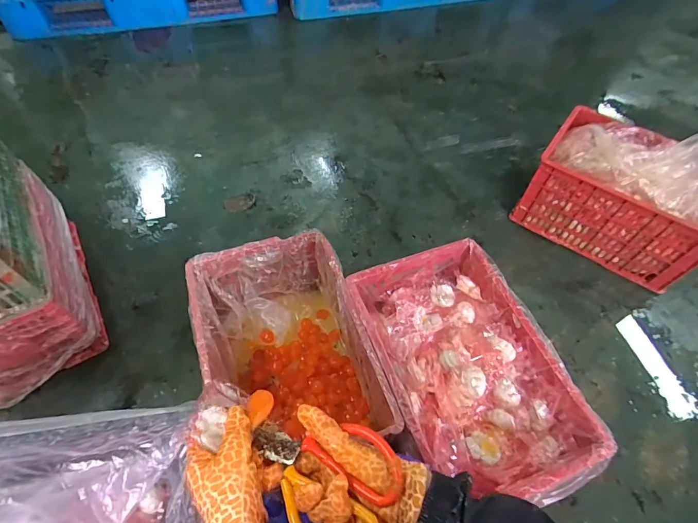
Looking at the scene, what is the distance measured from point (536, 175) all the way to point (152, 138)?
126.3cm

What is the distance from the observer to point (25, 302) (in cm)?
72.7

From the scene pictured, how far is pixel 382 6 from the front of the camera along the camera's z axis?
1677 mm

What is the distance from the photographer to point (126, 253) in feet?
3.575

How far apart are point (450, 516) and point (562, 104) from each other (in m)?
1.317

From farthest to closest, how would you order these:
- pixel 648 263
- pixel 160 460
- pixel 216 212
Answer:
pixel 216 212, pixel 648 263, pixel 160 460

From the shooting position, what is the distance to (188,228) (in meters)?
1.141

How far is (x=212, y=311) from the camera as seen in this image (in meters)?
0.778

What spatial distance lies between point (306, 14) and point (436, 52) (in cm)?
59.5

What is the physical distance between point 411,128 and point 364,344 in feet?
2.999

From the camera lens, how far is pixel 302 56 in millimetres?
1687

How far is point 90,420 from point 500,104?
153.2 cm

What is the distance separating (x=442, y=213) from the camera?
1.144 metres

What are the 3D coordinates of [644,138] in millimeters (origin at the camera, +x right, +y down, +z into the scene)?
(646, -270, 862)

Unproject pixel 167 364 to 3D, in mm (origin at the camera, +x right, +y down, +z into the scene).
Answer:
(-439, 248, 949)

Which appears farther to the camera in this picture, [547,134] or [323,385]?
[547,134]

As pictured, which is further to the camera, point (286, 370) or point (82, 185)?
point (82, 185)

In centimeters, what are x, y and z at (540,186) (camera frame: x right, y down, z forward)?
(48.8, -19.1, 100.4)

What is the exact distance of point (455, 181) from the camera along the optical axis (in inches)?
48.53

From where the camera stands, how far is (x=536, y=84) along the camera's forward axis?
53.00 inches

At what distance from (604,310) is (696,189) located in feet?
1.171

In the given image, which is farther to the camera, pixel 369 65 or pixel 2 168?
pixel 369 65

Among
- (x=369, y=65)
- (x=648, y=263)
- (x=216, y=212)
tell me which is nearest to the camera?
(x=648, y=263)
